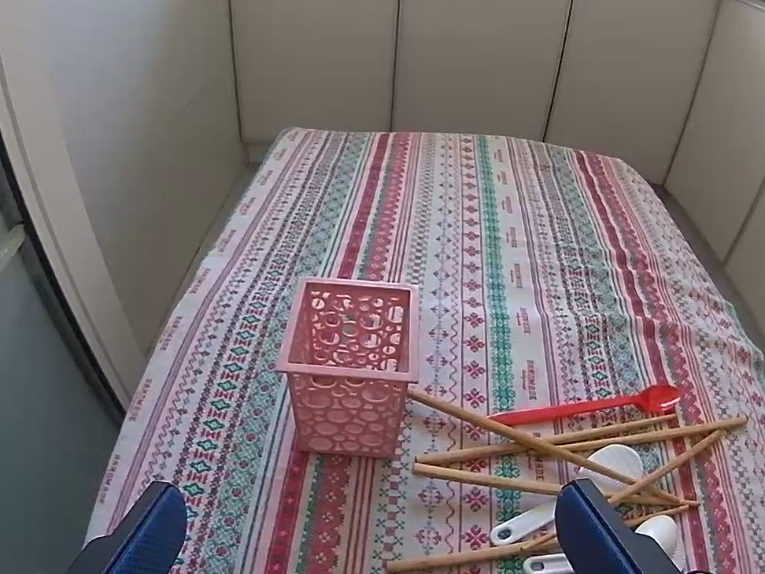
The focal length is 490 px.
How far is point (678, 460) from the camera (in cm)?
32.8
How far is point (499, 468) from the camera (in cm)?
33.8
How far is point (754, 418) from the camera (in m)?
0.365
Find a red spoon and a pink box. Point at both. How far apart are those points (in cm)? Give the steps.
Red spoon: at (655, 399), depth ≈ 37.2 cm
Pink box: at (350, 346), depth ≈ 34.8 cm
Gap in the image plane ≈ 26.7 cm
Depth gap = 37.2 - 34.8 = 2.4 cm
Straight-line distance = √(gap in the image plane² + depth gap²) = √(26.7² + 2.4²) = 26.8 cm
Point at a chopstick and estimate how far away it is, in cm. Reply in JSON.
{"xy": [529, 442], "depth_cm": 33.8}
